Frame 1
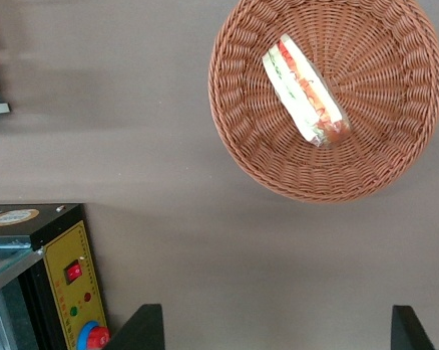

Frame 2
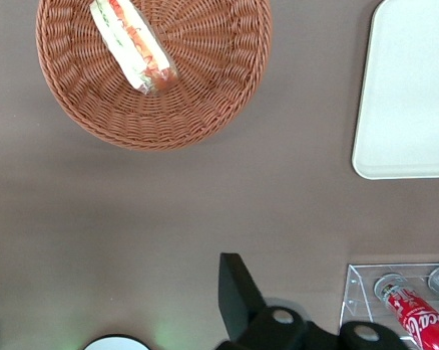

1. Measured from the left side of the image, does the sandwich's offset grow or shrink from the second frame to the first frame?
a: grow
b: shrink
a
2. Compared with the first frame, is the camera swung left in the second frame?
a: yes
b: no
b
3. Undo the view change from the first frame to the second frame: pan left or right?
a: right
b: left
b
